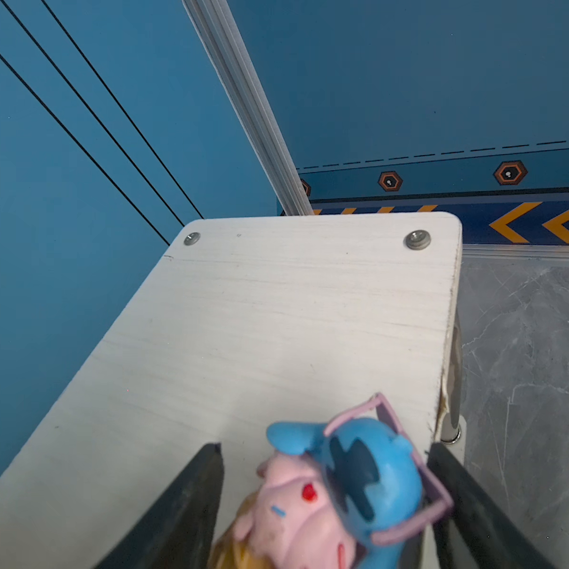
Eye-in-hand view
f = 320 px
To line up with the blue toy, the gripper must shift right.
